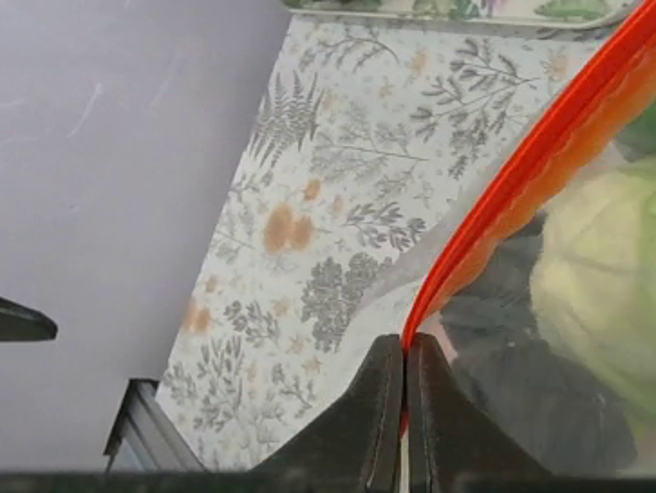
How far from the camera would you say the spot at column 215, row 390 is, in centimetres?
67.3

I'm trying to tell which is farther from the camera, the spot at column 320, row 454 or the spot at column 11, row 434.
spot at column 11, row 434

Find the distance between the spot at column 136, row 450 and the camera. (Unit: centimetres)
78.2

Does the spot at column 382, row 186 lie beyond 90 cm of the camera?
no

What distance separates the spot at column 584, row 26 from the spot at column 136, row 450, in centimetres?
62.3

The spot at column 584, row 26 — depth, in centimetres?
40.9

